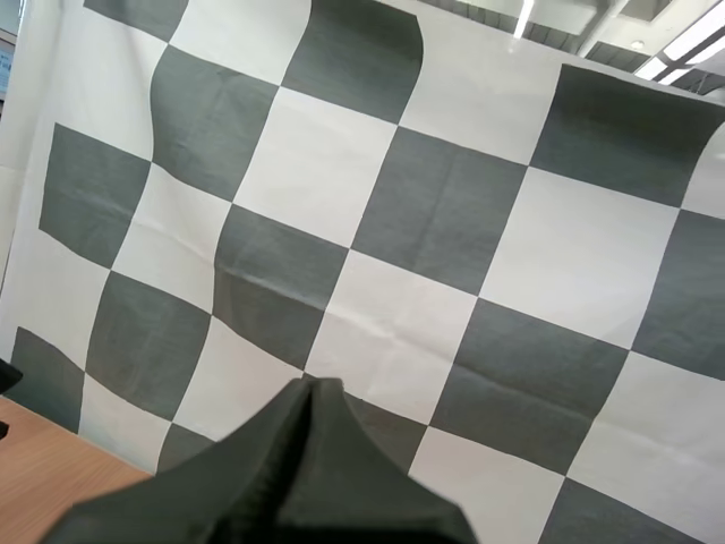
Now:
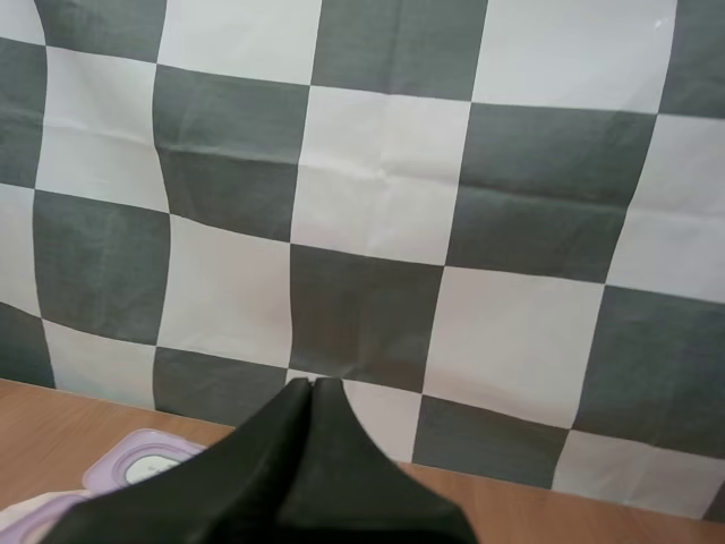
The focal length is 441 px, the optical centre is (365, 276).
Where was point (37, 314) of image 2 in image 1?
[82, 368]
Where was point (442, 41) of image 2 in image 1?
[463, 245]
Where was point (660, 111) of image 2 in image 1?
[632, 349]
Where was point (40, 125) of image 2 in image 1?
[129, 220]
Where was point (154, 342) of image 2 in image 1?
[171, 418]
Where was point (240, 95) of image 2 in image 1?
[291, 244]
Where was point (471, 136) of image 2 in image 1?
[471, 327]
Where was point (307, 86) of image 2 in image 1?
[347, 249]
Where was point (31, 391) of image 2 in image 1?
[58, 433]
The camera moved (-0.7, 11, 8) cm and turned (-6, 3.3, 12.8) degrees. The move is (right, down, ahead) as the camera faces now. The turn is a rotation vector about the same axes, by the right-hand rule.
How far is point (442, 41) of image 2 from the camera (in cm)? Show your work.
In image 1: (463, 245)
Lens distortion: small
Without the rotation = (463, 245) rotated by (6, -3.3, -12.8) degrees = (424, 181)
Parallax in y = 181 − 41 = 140 px
Pixels from centre = 181 − 276 = -95 px
Depth = (focal length × move down − pixels from centre × move ahead) / parallax = (441 × 11 − (-95) × 8) / 140 = (4851 − (-760)) / 140 = 5611 / 140 = 40.1 cm
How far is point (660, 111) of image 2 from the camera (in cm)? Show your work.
In image 1: (632, 349)
Lens distortion: small
Without the rotation = (632, 349) rotated by (6, -3.3, -12.8) degrees = (601, 245)
Parallax in y = 245 − 111 = 134 px
Pixels from centre = 245 − 276 = -31 px
Depth = (focal length × move down − pixels from centre × move ahead) / parallax = (441 × 11 − (-31) × 8) / 134 = (4851 − (-248)) / 134 = 5099 / 134 = 38.1 cm
